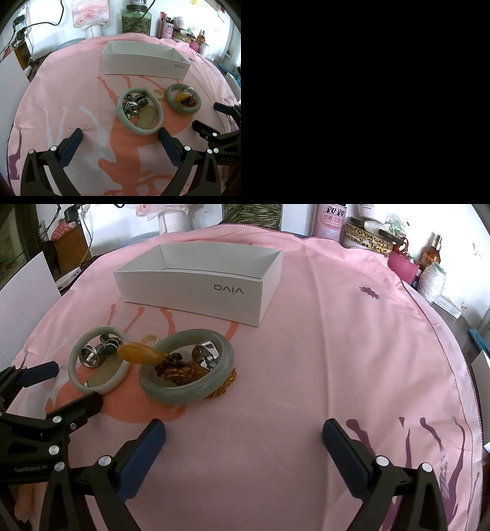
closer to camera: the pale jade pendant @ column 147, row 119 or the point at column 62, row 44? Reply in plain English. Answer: That's the pale jade pendant @ column 147, row 119.
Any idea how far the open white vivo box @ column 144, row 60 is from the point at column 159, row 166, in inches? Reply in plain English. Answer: 6.5 in or so.
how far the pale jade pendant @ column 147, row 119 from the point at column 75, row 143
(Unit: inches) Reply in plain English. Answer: Roughly 3.8 in.
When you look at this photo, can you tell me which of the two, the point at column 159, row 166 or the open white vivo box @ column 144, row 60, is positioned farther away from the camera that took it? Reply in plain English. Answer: The open white vivo box @ column 144, row 60, it's more distant.
